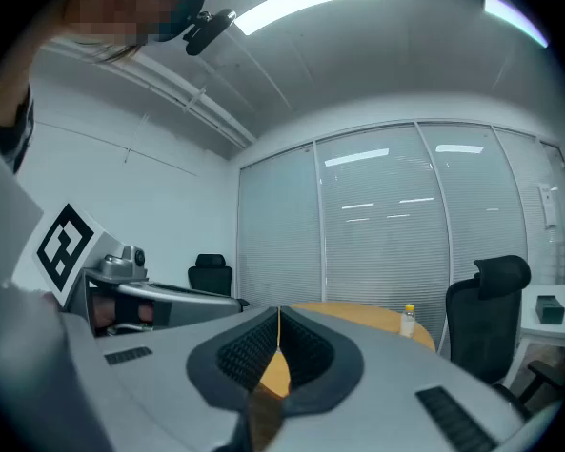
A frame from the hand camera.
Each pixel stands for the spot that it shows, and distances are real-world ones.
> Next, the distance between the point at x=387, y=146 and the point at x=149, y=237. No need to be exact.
2.4 metres
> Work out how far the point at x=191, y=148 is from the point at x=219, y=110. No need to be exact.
0.6 metres
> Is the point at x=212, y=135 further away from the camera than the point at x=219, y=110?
yes
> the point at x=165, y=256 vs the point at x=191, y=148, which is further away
the point at x=191, y=148
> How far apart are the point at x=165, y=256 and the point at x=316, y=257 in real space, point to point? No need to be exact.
1.5 metres
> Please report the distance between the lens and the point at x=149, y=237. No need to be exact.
1.1 metres
